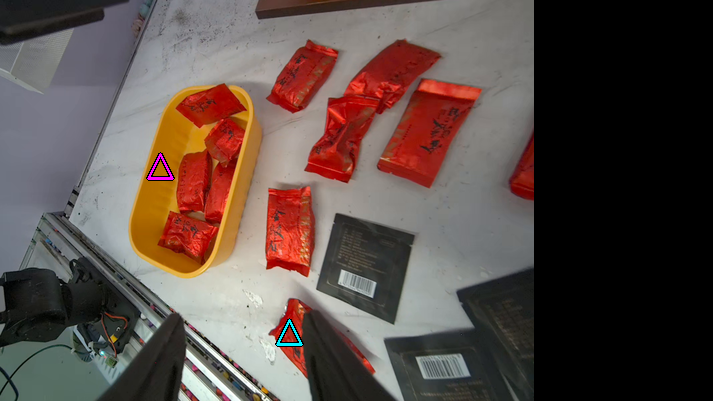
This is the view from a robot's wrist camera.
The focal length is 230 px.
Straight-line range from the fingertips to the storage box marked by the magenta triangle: 31.4 cm.
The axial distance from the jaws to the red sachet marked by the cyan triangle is 10.0 cm.
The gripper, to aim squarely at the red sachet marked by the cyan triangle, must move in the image down.
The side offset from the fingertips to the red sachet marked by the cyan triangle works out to 5.2 cm to the right.
